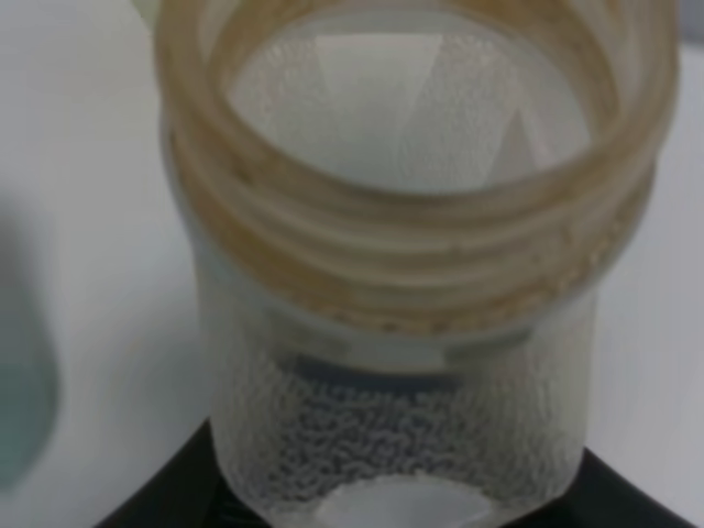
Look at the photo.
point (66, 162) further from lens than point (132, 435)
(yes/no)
Yes
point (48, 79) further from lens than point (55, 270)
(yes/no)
Yes
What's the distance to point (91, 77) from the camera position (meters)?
0.296 m
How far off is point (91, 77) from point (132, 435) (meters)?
0.161 m
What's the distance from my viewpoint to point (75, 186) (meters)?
0.273 m
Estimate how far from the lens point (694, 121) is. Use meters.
0.261 m
